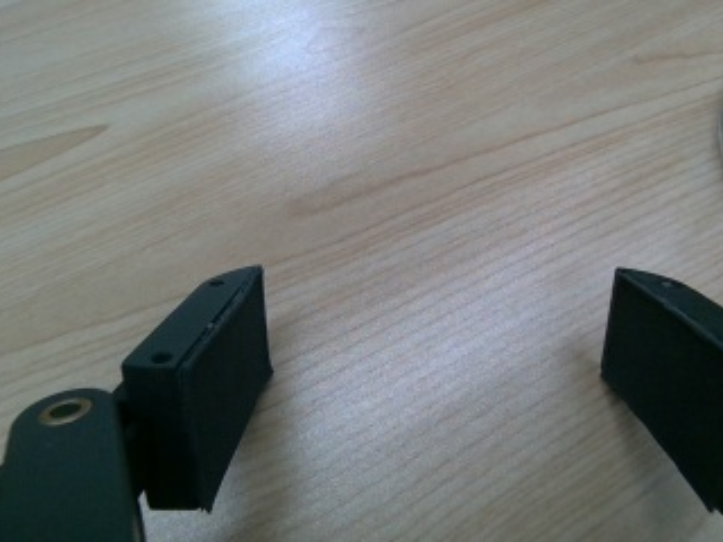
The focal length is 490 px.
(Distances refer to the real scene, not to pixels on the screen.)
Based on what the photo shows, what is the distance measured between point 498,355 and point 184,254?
3.06 inches

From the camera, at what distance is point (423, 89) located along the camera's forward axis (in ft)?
0.478

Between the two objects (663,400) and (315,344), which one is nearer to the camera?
(663,400)

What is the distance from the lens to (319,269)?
0.117 meters

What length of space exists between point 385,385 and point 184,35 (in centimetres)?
13.4

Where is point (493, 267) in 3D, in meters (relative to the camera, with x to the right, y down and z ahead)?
(0.032, -0.001, 0.115)

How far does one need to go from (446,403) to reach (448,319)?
1.9 cm

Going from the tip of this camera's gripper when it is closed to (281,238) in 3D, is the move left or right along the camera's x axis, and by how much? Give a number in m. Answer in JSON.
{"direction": "left", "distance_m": 0.036}

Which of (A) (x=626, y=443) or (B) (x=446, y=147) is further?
(B) (x=446, y=147)

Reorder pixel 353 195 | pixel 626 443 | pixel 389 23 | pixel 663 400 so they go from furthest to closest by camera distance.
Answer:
pixel 389 23
pixel 353 195
pixel 626 443
pixel 663 400

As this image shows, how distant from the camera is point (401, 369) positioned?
105mm

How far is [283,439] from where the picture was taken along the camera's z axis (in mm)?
99

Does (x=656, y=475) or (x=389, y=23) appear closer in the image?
(x=656, y=475)

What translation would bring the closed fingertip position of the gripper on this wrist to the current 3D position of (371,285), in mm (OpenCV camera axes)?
(-14, -4, 2)

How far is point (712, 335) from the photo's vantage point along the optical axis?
6.4 cm

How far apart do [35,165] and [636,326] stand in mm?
152

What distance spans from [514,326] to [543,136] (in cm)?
5.9

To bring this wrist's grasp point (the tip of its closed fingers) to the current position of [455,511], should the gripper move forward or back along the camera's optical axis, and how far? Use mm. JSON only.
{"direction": "back", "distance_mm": 22}

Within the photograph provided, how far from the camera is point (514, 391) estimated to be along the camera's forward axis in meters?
0.100

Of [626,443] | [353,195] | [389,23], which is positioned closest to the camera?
[626,443]

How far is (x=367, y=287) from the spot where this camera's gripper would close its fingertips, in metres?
0.016

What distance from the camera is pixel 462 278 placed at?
0.374 feet

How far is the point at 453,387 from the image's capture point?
0.334 ft

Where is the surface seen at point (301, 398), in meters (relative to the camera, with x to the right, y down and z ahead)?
(-0.012, 0.027, 0.103)

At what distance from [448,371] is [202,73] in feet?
0.386

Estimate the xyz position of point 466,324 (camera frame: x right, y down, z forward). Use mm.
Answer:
(24, 12, 109)

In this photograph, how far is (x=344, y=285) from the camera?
115 mm
